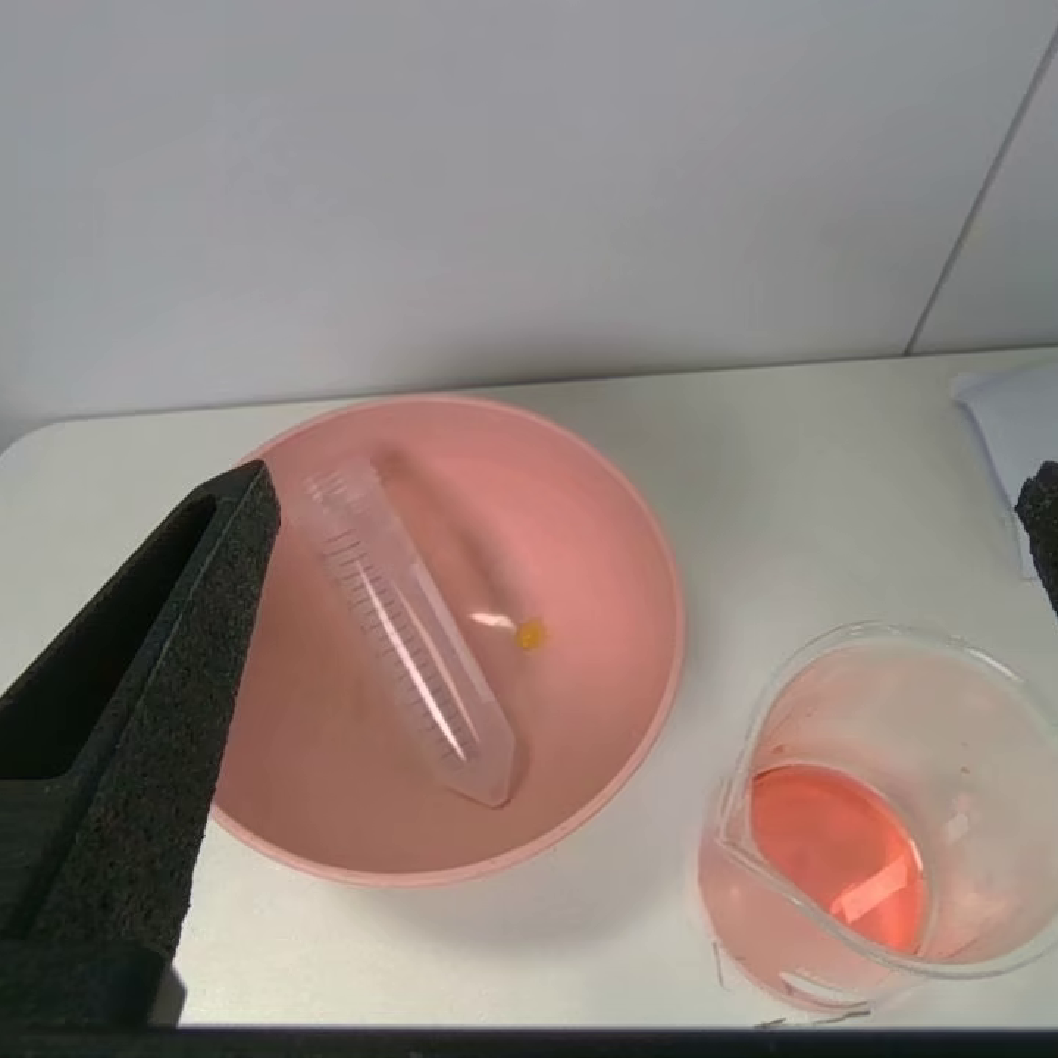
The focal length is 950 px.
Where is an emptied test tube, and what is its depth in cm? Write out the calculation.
Position in the image: (454, 717)
Opposite edges: (323, 474), (499, 806)
Size in pixels = √((499 − 323)² + (806 − 474)²) = 376 px
Real size ≈ 12.0 cm
Depth = focal length × real size ÷ size in pixels = 950 × 12.0 ÷ 376 = 30.3 cm
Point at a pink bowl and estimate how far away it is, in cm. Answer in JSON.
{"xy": [526, 516], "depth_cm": 32.6}
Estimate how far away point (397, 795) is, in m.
0.302
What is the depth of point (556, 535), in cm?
32.2
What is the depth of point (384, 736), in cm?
31.6
